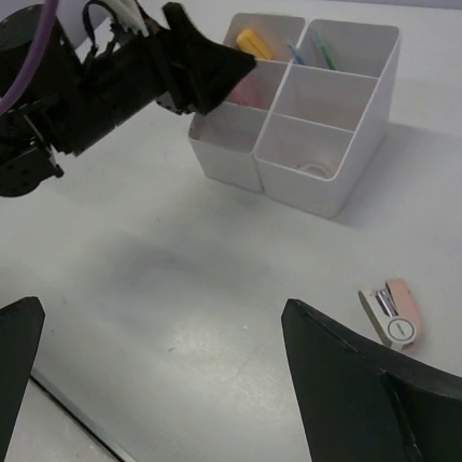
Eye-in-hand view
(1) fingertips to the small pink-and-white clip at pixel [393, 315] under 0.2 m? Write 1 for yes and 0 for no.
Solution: 0
